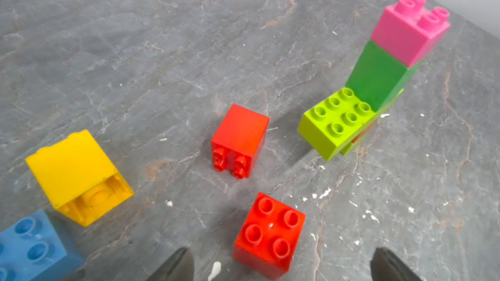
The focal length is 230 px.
If this shot were displayed unmirrored, unlike a selfie preview, is the lime green brick at (338,122) on the left or right of the yellow brick at (78,177)?
right
Which side should I shove the yellow brick at (78,177) from, left or right, so it slides out of the frame across the more distant side edge?
left
To slide the pink brick at (412,29) horizontally in the image until it touches the red brick at (269,235), which way does the pink brick at (412,29) move, right or left?
left
Suppose a hand presses on the camera-view left side of the pink brick at (412,29) and shoves it sideways; will the pink brick at (412,29) go toward the gripper or away from the gripper?
away from the gripper
Which way, left or right, should a helper shove the dark green brick at (378,76), as seen by the camera, so the gap between it and the gripper grows?
right
Suppose a fan blew on the dark green brick at (378,76) from the side that faces away from the centre of the picture. Which way would it get pushed, left or right?
left
